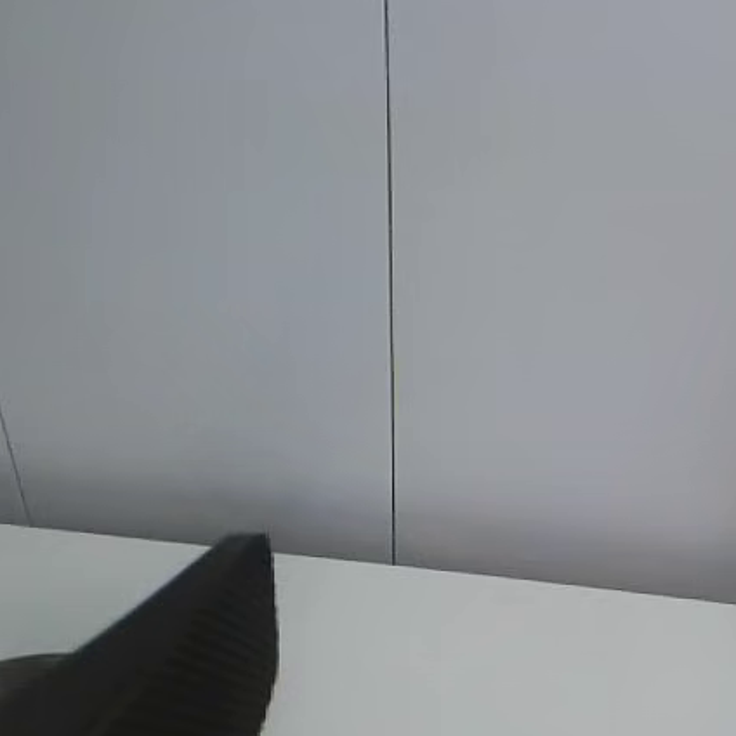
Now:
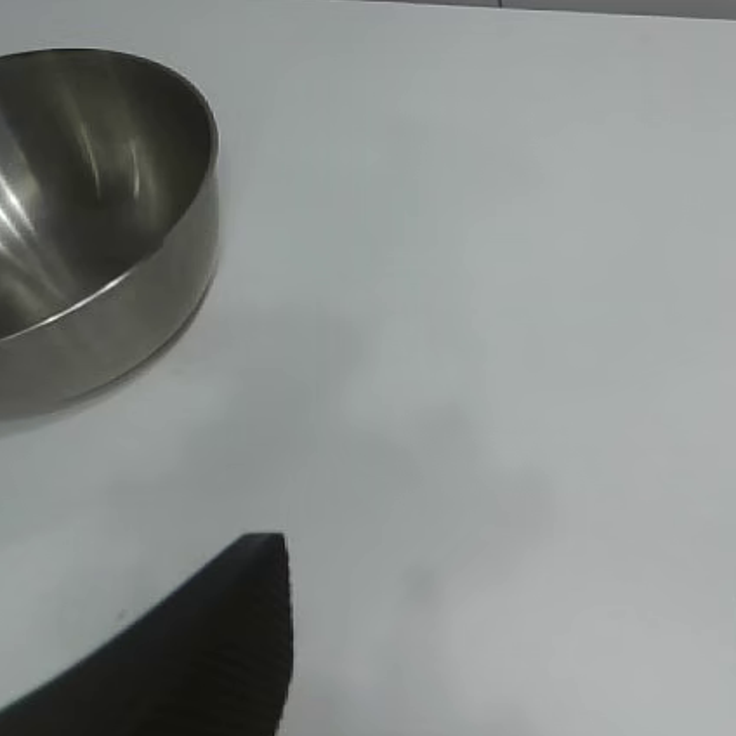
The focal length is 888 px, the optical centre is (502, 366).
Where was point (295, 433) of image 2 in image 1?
out of view
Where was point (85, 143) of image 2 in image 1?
out of view
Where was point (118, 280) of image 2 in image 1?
out of view
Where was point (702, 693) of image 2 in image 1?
out of view
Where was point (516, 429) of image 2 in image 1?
out of view
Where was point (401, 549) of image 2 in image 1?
out of view
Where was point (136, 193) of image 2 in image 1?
out of view
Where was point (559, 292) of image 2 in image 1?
out of view
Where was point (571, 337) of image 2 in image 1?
out of view
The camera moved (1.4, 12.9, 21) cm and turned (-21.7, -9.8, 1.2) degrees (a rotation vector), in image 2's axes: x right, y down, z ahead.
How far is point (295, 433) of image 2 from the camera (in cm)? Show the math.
Same point in image 1: out of view, so can't triangulate
Estimated depth ≈ 38.7 cm
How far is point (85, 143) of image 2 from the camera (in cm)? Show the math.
Same point in image 1: out of view, so can't triangulate
Estimated depth ≈ 47.6 cm
